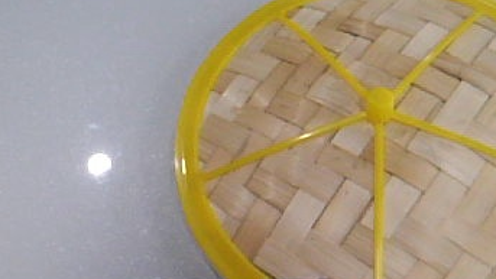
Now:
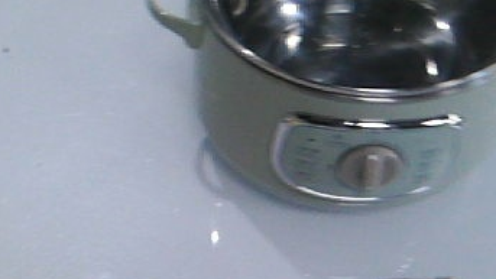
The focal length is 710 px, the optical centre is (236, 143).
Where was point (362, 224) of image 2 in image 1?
out of view
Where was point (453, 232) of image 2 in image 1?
out of view
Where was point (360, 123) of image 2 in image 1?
out of view
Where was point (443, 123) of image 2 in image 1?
out of view
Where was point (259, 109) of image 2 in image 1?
out of view
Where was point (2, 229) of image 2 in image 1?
out of view
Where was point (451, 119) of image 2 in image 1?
out of view
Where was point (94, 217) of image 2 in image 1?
out of view
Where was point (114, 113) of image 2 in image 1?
out of view
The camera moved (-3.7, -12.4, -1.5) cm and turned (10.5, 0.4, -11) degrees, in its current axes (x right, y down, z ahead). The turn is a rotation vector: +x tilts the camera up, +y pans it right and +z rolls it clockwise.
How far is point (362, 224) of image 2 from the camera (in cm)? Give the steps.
Same point in image 1: out of view, so can't triangulate
Estimated depth ~ 53.3 cm
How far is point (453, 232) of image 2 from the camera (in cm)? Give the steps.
Same point in image 1: out of view, so can't triangulate
Estimated depth ~ 53.0 cm
